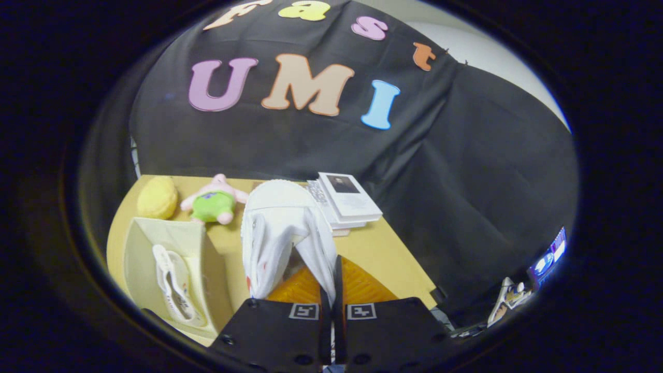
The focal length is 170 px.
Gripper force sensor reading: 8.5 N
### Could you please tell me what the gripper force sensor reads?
The gripper force sensor reads 8.5 N.

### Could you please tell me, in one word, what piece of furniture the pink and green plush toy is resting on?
Table

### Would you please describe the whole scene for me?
A gripper reaches over a yellowish table that holds a round yellow item, a pink and green plush toy, a white item, a white stack of what may be books or boxes, and a pale open bin with a white object inside. Behind the table hangs a black cloth decorated with colourful letters reading "Fast UMI".

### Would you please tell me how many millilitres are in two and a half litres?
There are 2,500 millilitres in two and a half litres.

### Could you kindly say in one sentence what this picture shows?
It shows a fisheye view from a gripper camera of a table with several objects on it, in front of a black cloth with colourful letters.

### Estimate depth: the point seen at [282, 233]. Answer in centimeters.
About 10.8cm from the camera.

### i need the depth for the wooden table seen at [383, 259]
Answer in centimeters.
52.3cm from the camera.

